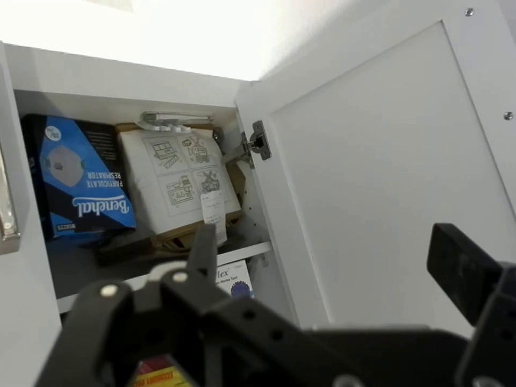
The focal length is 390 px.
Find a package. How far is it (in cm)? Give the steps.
Position in the image: (73, 151)
Edge pixels: (67, 118), (91, 236)
Apparent span = sqrt((91 - 67)**2 + (236 - 118)**2) = 120 px
True span ~ 17.2 cm
Distance from the camera = focal length * true span / apparent span = 390 * 17.2 / 120 = 55.9 cm
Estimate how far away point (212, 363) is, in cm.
9.7
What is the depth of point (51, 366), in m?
0.082
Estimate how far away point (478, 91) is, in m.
0.449
